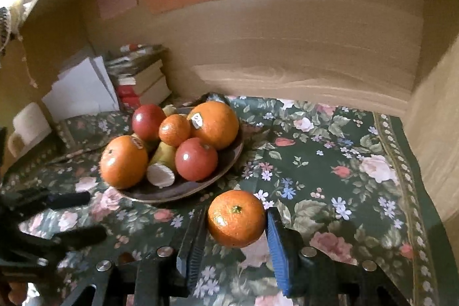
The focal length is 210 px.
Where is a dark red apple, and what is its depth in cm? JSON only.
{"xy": [197, 158], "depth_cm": 20.5}
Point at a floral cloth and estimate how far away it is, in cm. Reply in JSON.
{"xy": [338, 172], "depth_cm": 22.1}
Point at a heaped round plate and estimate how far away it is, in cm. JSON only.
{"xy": [145, 193], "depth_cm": 22.2}
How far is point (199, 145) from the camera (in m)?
0.21
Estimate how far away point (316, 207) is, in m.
0.20
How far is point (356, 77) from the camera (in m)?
0.29
